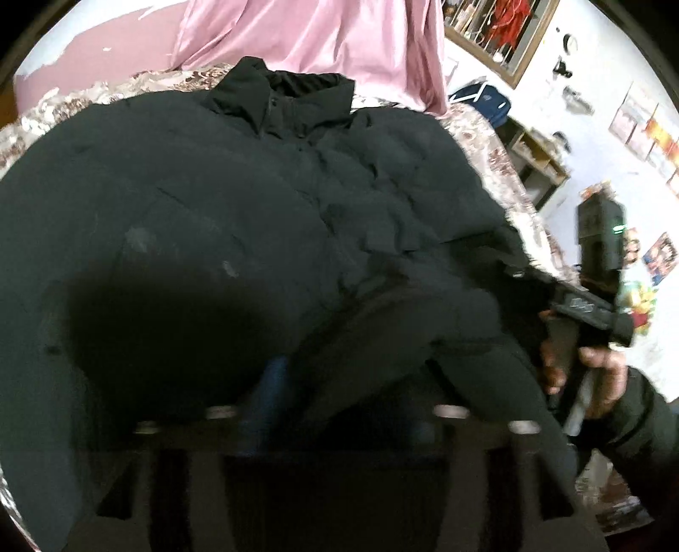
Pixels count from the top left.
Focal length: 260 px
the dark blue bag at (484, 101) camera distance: 34.0 inches
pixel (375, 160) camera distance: 10.9 inches
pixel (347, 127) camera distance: 12.5 inches
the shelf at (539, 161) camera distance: 44.3 inches
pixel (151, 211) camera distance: 4.9 inches
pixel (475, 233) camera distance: 9.5 inches
